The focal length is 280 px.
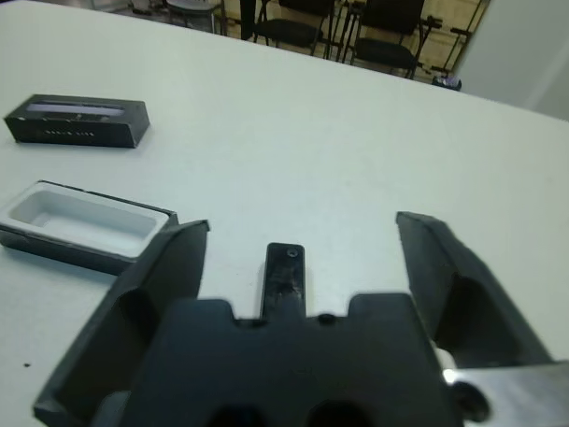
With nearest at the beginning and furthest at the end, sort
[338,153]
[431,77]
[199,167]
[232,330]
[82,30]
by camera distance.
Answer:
[232,330], [199,167], [338,153], [82,30], [431,77]

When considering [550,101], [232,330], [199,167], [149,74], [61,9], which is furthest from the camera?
[550,101]

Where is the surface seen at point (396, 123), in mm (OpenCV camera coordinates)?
(172, -137, 427)

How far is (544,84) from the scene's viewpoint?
200.2 cm

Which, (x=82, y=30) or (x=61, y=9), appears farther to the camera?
(x=61, y=9)

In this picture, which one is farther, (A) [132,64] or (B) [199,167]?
(A) [132,64]

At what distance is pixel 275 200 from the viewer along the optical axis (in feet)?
0.846

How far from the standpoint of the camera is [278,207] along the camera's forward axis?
9.89 inches

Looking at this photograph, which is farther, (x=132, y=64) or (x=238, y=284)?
(x=132, y=64)

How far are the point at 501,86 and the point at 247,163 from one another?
2718 mm

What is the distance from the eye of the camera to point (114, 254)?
6.70 inches

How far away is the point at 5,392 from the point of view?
0.128 meters

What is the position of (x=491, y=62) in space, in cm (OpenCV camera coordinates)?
(159.4, -116.5, 210.7)

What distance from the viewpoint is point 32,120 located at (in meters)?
0.265

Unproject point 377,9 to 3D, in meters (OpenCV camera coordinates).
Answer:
(0.698, -1.516, 2.127)

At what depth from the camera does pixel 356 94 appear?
0.497m

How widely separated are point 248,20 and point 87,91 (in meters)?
2.271

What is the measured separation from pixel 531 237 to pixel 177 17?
9.313ft

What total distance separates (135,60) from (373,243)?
48.0 cm

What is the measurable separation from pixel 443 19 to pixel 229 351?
9.721 feet

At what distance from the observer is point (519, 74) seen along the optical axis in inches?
80.82

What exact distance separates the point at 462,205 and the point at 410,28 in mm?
2483

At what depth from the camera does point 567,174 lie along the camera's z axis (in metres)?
0.381
